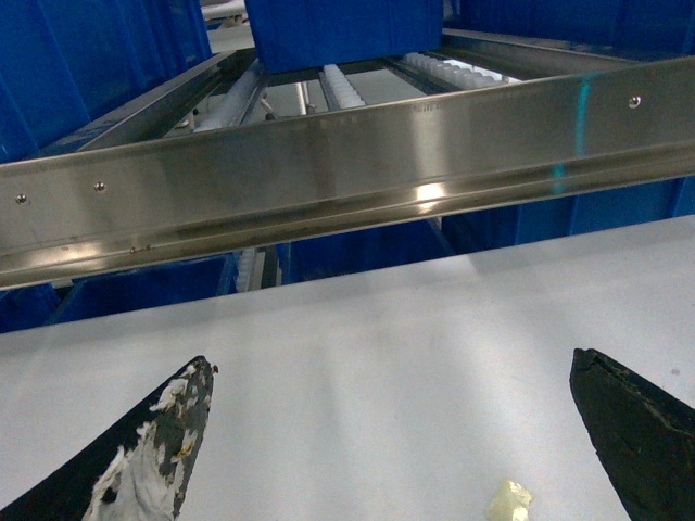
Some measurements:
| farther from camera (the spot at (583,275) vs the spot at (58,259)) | spot at (583,275) |
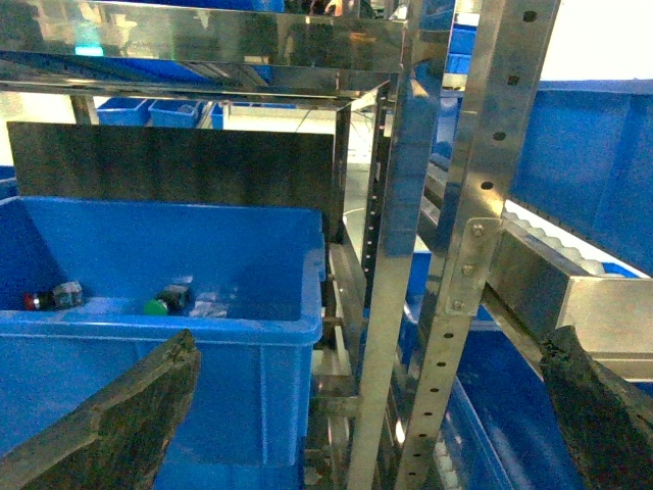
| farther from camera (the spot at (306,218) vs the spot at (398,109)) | spot at (306,218) |
